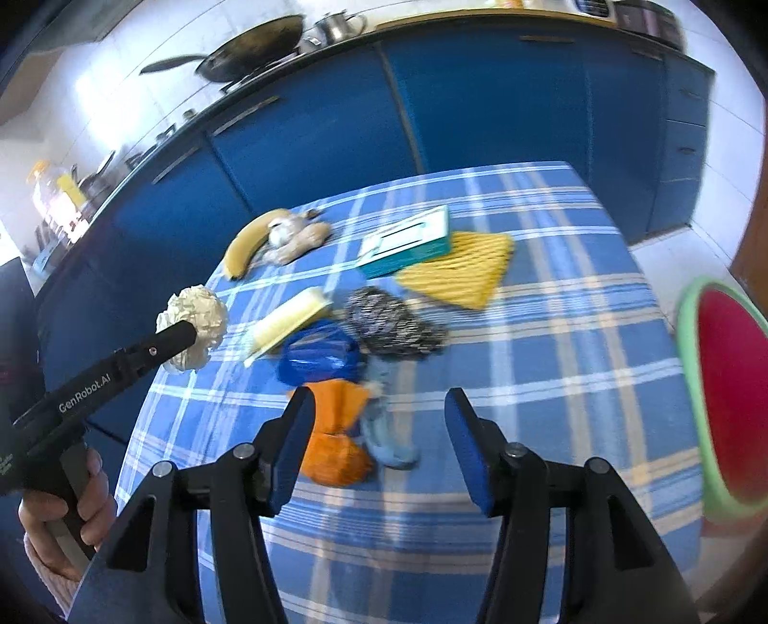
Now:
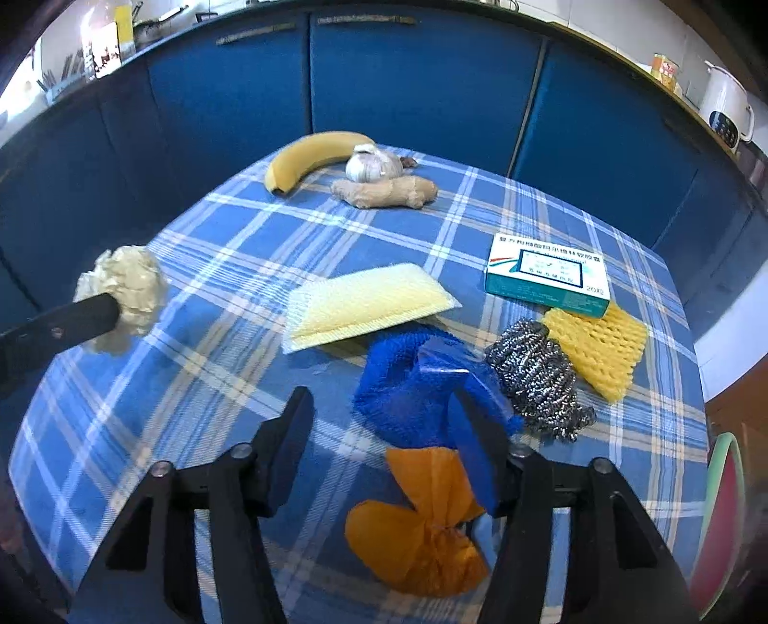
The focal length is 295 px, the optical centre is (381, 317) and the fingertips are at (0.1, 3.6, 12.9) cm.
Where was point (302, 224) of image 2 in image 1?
[254, 292]
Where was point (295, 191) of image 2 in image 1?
[247, 271]
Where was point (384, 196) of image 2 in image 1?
[294, 249]
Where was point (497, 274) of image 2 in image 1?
[363, 264]
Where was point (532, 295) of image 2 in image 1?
[396, 264]
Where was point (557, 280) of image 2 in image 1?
[403, 244]
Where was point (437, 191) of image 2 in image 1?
[331, 225]
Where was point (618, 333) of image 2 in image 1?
[477, 253]
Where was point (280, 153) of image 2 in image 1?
[228, 251]
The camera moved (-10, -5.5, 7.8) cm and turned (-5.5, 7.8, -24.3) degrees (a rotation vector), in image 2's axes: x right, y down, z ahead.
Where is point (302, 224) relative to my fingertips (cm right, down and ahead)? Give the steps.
Same point in image 1: (254, 292)
Lens distortion: too large to triangulate
Estimated depth ≈ 23.0 cm
Right of the camera ≈ -6.6 cm
Down from the camera ≈ -7.7 cm
Offset = (right, down, depth) - fingertips = (-6.6, -7.7, 23.0) - (0.1, 3.6, 12.9) = (-6.7, -11.3, 10.1) cm
Between the fingers? no
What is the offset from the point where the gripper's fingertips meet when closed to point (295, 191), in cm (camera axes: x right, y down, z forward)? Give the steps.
Same point in image 1: (247, 271)
Lens distortion: too large to triangulate
Estimated depth ≈ 26.2 cm
Right of the camera ≈ -8.4 cm
Down from the camera ≈ -12.4 cm
Offset = (right, down, depth) - fingertips = (-8.4, -12.4, 26.2) - (0.1, 3.6, 12.9) = (-8.5, -16.0, 13.3) cm
Between the fingers? no
